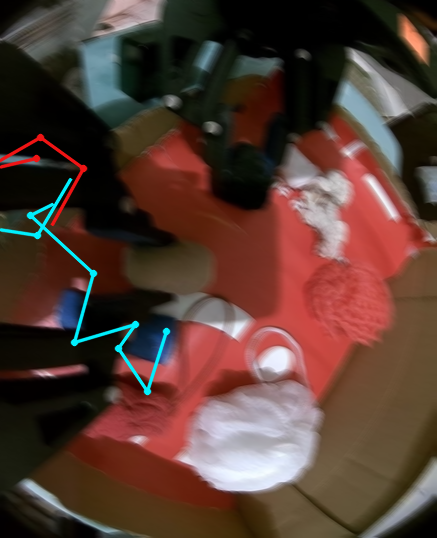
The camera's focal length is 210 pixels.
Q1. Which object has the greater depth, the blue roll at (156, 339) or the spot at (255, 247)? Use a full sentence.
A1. Out of the blue roll at (156, 339) and the spot at (255, 247), the one further from the camera is the spot at (255, 247).

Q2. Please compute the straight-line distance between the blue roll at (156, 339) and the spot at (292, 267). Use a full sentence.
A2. The blue roll at (156, 339) and the spot at (292, 267) sit about 11.3 cm from each other.

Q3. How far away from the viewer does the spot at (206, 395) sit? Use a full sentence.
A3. The distance from the camera to the spot at (206, 395) is 13.1 cm.

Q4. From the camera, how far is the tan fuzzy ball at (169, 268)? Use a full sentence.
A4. From the viewpoint of this photo, the tan fuzzy ball at (169, 268) is 10.2 cm away.

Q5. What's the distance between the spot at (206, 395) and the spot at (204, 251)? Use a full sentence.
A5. The spot at (206, 395) and the spot at (204, 251) are 10.2 cm apart.

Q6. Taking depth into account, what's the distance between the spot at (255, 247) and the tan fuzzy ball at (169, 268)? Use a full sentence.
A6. The spot at (255, 247) and the tan fuzzy ball at (169, 268) are 7.2 cm apart.

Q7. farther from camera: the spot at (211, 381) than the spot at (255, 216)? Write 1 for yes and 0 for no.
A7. 0

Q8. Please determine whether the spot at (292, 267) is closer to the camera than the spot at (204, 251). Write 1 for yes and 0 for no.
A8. 0

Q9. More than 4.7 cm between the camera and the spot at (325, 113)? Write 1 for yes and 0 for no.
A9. 1

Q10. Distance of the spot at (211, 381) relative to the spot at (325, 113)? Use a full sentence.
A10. The Euclidean distance from the spot at (325, 113) to the spot at (211, 381) measures 20.5 cm.

